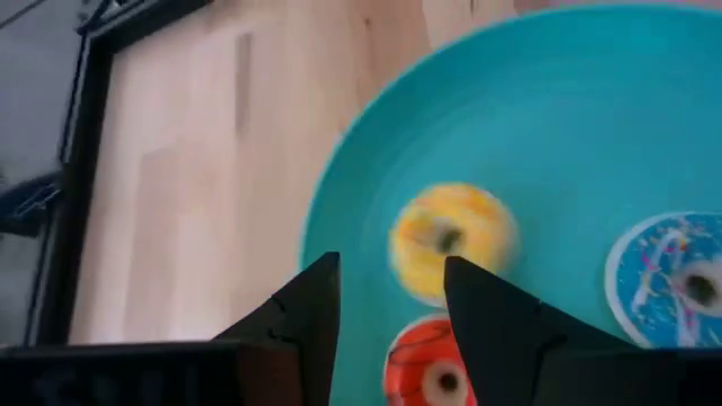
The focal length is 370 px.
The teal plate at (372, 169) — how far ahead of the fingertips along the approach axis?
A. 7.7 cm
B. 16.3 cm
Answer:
A. 7.7 cm
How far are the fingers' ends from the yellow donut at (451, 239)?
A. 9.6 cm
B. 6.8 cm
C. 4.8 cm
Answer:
C. 4.8 cm
